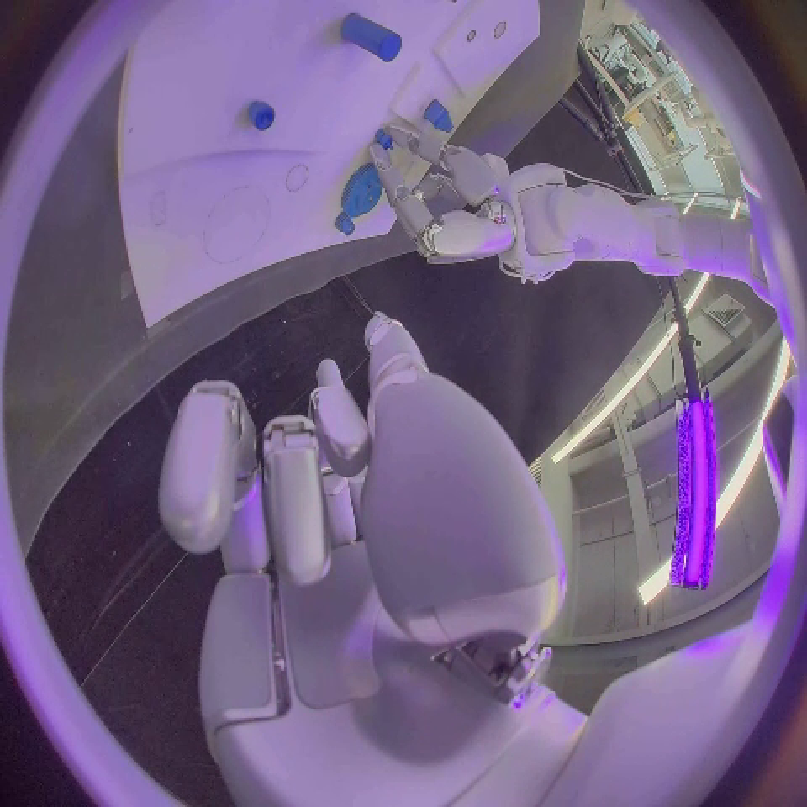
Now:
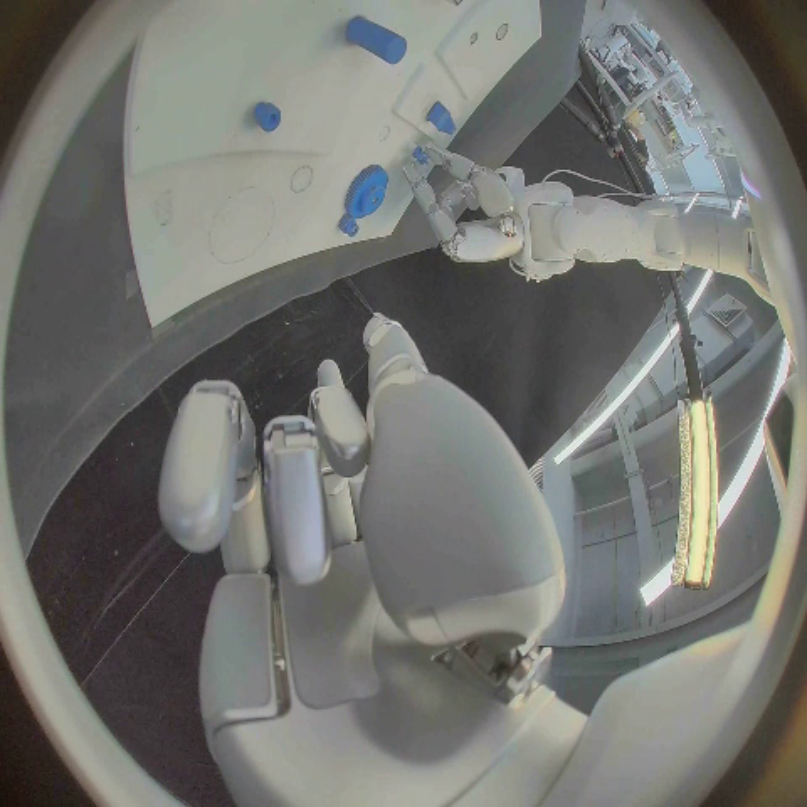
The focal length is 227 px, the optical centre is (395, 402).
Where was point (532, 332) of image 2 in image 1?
[530, 330]
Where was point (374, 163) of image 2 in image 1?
[370, 162]
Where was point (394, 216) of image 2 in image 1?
[391, 214]
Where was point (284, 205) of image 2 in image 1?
[280, 204]
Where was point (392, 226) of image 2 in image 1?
[389, 224]
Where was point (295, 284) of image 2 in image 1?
[291, 283]
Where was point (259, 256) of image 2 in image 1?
[255, 255]
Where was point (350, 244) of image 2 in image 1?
[347, 243]
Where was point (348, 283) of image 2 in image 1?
[346, 281]
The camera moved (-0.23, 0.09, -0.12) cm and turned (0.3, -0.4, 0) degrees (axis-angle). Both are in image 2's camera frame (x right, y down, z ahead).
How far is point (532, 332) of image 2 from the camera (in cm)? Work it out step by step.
Same point in image 1: (530, 330)
Lens distortion: too large to triangulate
Depth ≈ 72.7 cm
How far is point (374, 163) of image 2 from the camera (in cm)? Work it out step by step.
Same point in image 1: (370, 162)
Lens distortion: small
With the camera's turn undone = (370, 162) rotated by (-0.3, 0.4, 0) degrees = (372, 165)
Disparity in x = 372 − 374 = -2 px, too small to triangulate
Depth ≈ 20.8 cm
